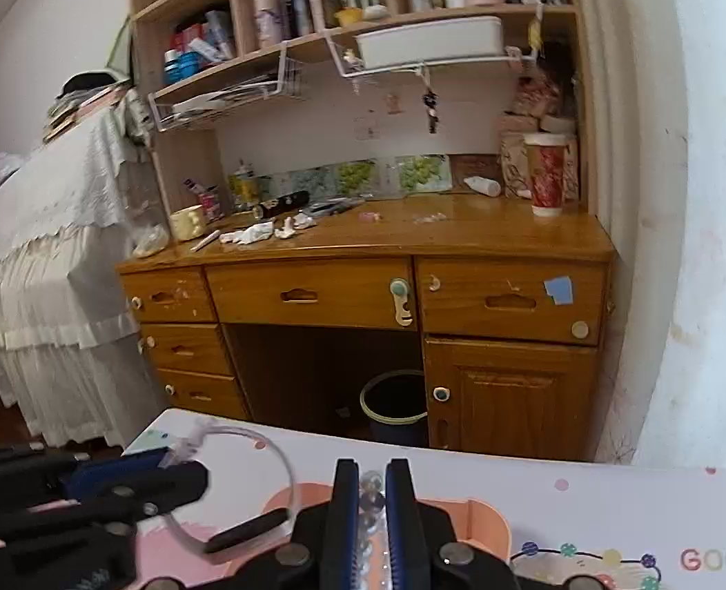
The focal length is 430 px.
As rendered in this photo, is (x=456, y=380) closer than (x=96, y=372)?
Yes

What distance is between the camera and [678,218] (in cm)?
36.8

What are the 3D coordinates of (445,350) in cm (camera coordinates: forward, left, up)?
(78.7, -15.7, -10.3)

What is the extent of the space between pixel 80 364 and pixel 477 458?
1347 mm

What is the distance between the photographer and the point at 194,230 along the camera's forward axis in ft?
3.531

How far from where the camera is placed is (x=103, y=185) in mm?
1098

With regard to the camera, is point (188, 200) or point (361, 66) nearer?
point (361, 66)

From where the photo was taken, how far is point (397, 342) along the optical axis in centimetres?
128.0

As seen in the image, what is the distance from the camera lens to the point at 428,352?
0.806 meters

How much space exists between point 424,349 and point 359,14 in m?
0.773

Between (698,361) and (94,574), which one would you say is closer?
(94,574)

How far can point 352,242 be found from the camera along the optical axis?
2.581 feet

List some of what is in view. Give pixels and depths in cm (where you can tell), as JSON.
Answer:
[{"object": "watch band", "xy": [245, 528]}, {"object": "white pearl bracelet", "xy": [368, 575]}, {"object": "pink tray", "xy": [479, 528], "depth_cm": 25.4}]

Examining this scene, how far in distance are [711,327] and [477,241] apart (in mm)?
454

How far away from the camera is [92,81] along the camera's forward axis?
1195mm

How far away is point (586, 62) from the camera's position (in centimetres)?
67.8

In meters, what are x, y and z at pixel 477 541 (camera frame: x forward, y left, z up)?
(0.260, -0.084, -0.176)

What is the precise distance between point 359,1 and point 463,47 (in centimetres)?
35.2
